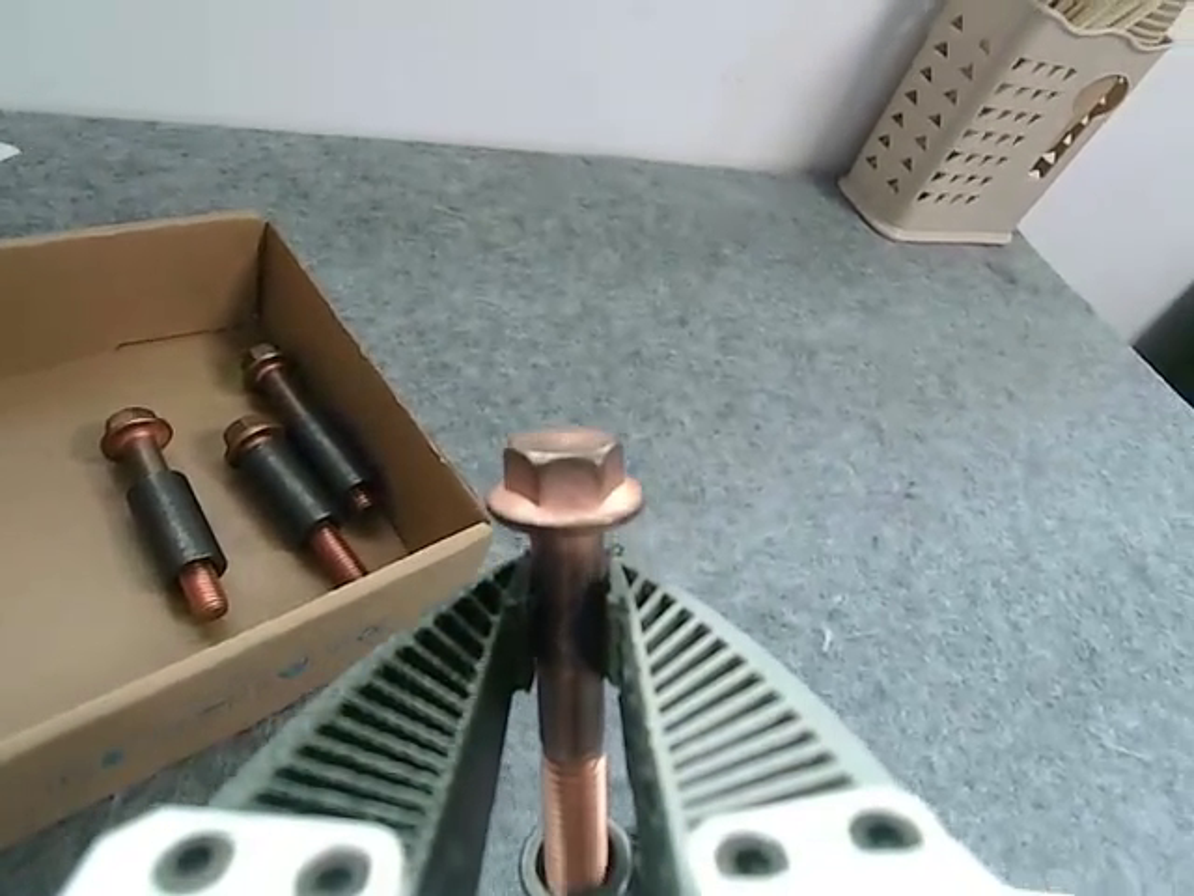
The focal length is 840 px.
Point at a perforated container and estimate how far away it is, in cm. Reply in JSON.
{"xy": [1004, 92], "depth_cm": 47.9}
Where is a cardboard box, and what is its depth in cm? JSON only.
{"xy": [138, 312], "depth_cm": 29.1}
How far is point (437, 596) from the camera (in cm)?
24.9
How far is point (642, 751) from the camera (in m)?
0.093
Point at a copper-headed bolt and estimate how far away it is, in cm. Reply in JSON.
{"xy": [258, 452], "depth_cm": 27.2}
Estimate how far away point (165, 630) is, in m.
0.243
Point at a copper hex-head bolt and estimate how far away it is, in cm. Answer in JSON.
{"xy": [176, 531], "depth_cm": 24.6}
